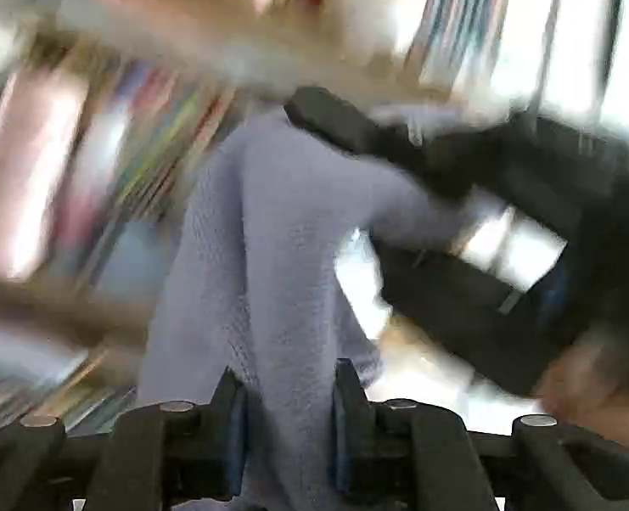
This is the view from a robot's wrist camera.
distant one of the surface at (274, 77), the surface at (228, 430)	the surface at (274, 77)
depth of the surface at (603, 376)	177 mm
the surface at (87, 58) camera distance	519 mm
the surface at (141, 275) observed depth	548 mm
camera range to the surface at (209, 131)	591 mm
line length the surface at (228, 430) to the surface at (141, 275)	470 mm
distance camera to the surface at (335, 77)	584 mm
